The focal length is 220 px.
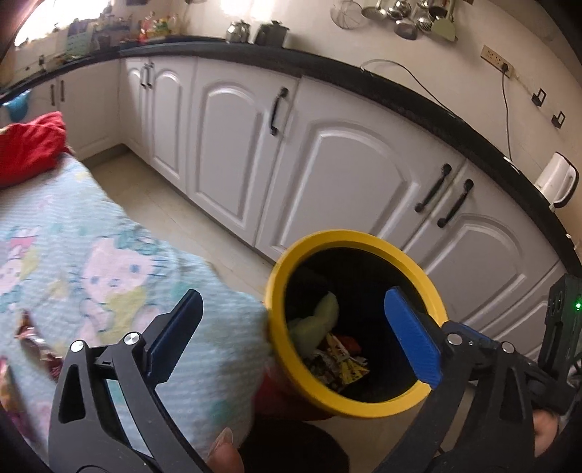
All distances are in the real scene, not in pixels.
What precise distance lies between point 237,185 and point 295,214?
22.4 cm

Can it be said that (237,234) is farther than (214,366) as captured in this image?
Yes

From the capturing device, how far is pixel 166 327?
0.07 metres

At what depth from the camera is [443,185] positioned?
1.249 ft

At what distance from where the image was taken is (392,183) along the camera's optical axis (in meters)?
0.45

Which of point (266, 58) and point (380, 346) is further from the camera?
point (266, 58)

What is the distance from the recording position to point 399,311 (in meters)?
0.09

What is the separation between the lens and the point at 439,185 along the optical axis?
37.0 cm

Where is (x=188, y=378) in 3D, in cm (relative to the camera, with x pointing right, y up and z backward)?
(-6.9, -10.0, -11.6)

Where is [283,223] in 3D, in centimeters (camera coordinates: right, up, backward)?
(-2.0, 2.5, -68.2)

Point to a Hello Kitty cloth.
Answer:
(91, 262)

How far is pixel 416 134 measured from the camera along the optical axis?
0.36 metres

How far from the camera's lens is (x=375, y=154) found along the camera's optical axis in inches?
17.11

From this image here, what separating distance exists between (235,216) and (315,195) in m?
0.35

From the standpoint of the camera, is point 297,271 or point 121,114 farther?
point 121,114

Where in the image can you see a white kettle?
(557, 178)

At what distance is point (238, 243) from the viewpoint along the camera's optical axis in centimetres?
93.9

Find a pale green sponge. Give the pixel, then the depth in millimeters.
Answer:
(320,320), 384 millimeters

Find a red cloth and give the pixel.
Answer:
(29,149)

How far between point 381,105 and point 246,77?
0.36 m

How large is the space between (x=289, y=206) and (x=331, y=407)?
53.3 centimetres

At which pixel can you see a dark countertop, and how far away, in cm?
[400, 91], 32.1 cm

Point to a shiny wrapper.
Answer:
(33, 338)
